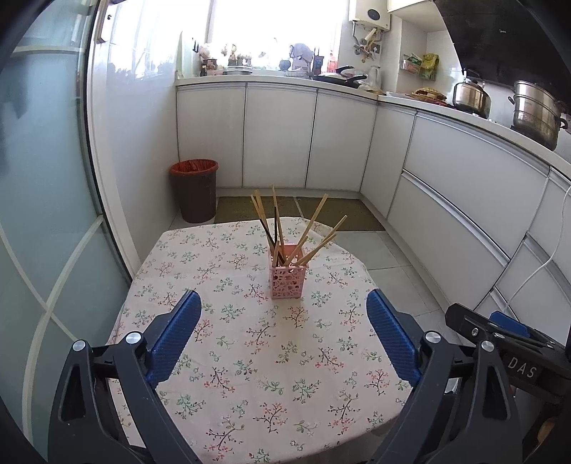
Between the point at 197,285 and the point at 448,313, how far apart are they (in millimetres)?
492

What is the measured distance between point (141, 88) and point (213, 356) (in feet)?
2.967

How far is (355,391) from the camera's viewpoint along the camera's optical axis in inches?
12.00

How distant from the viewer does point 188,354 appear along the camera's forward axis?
33.8 centimetres

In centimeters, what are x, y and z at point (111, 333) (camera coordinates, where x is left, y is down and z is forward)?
(36.4, 21.0, 31.7)

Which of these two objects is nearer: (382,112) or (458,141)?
(458,141)

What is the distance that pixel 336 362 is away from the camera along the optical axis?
355mm

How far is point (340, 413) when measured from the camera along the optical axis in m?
0.269

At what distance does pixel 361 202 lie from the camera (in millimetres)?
1516

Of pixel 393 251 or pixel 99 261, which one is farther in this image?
pixel 393 251

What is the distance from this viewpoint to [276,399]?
0.953 feet

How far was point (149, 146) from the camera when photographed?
756 mm

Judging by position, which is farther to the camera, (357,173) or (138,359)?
(357,173)

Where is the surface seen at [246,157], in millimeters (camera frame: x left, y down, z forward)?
(234, -451, 1249)

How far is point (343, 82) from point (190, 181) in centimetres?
109.3

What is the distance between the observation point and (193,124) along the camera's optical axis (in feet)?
3.512

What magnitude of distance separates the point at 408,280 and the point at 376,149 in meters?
0.805

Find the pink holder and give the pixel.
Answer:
(287,277)
